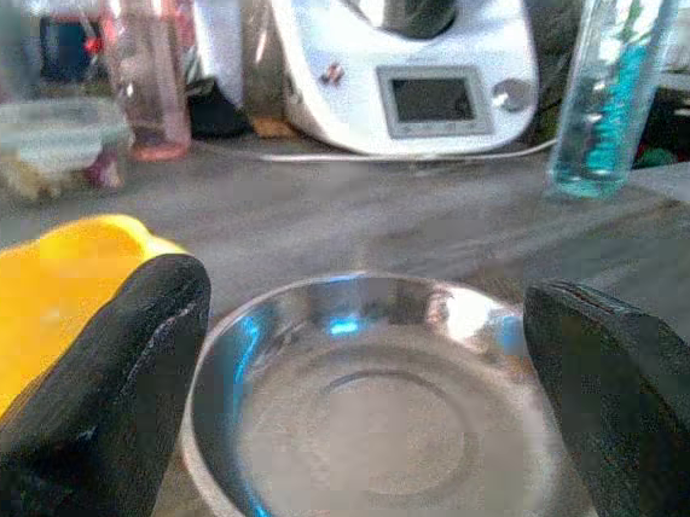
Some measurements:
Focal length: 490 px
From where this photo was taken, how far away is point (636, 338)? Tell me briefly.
Point (636, 338) sits 74 millimeters from the camera.
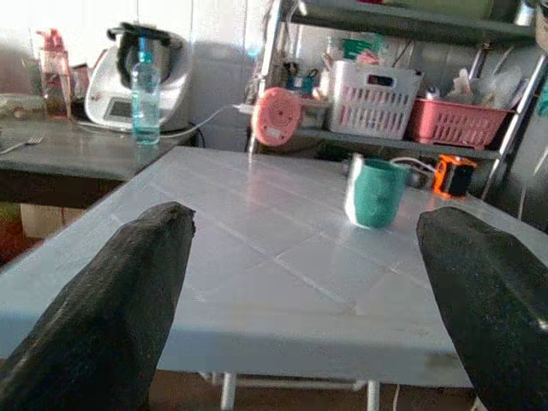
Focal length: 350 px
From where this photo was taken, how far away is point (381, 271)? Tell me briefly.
Point (381, 271) sits 407 millimeters from the camera.
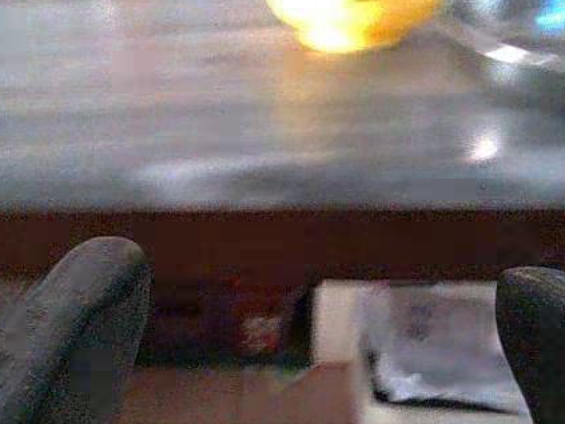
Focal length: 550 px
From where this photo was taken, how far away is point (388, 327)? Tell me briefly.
Point (388, 327) sits 774 millimeters from the camera.
